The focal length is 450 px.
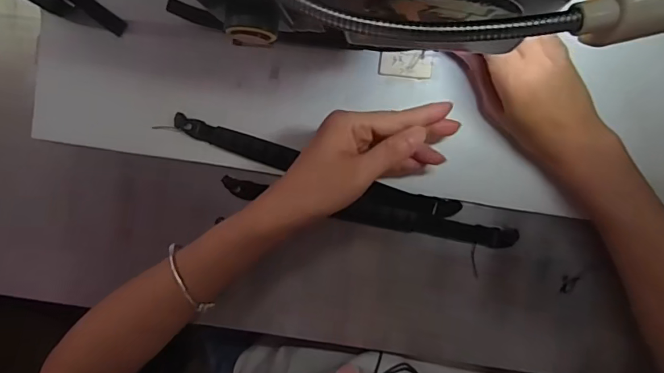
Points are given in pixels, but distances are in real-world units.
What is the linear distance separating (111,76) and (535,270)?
0.38m

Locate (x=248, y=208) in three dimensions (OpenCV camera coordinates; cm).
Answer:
(-5.8, 1.6, 31.3)

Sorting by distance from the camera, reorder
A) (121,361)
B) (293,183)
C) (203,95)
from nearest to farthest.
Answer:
(293,183)
(121,361)
(203,95)

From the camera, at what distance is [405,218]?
1.172 ft

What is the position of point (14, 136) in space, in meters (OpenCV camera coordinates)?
(-0.278, -0.044, 0.395)

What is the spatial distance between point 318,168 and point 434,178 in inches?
4.18

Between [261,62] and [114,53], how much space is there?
4.97 inches

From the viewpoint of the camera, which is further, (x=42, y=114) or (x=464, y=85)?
(x=42, y=114)

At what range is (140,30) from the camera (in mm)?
377

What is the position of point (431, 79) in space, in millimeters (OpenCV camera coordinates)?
(77, -83, 350)

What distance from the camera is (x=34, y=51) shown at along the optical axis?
1.270ft

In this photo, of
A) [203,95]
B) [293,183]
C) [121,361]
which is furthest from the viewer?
[203,95]

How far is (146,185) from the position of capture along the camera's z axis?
0.40 metres

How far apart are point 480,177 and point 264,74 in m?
0.19

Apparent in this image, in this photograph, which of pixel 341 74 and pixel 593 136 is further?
pixel 341 74

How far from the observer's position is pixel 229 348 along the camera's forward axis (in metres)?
0.54

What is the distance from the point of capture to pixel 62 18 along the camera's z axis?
15.04 inches

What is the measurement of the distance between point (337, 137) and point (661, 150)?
0.815 ft

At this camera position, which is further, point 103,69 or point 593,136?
point 103,69

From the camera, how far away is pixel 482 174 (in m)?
0.35

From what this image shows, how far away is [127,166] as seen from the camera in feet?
1.31

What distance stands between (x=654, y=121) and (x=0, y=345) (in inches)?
29.28

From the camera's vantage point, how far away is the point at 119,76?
1.244ft
